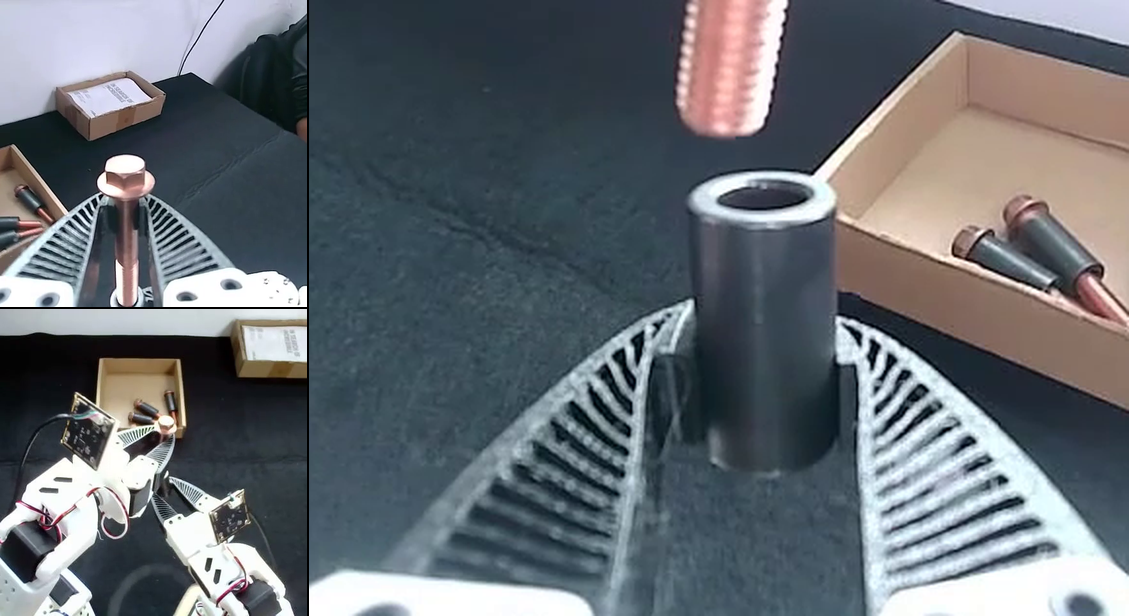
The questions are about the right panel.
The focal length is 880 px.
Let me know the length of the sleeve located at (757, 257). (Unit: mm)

42 mm end to end.

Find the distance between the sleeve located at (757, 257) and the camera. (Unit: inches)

Looks like 4 in.

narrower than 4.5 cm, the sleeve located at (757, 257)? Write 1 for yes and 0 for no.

1

